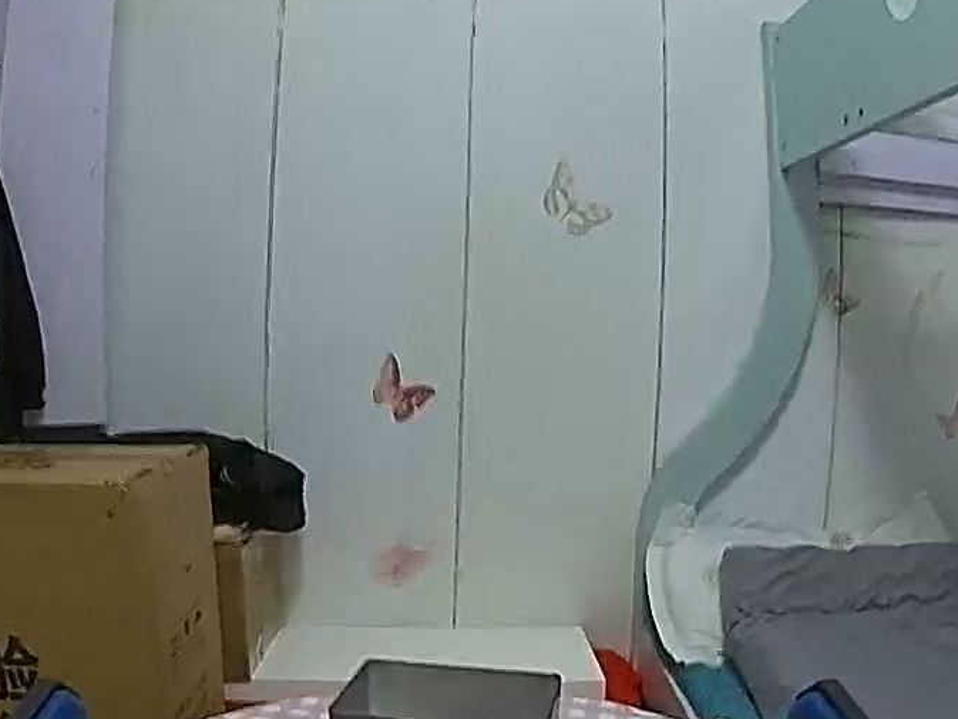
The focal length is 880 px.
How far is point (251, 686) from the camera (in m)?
1.486
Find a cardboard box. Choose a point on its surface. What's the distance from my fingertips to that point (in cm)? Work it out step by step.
Where the fingertips would meet: at (440, 686), depth ~ 12.9 cm
Cardboard box: at (251, 564), depth ~ 152.1 cm
Forward = object depth - fingertip depth = 152.1 - 12.9 = 139.2 cm
Right of the fingertips ~ -32.1 cm
Down from the fingertips ~ 17.7 cm
Distance = sqrt(forward**2 + right**2 + down**2) = sqrt(139.2**2 + (-32.1)**2 + 17.7**2) = 143.9 cm
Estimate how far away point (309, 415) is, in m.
1.753
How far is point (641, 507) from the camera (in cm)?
175.8
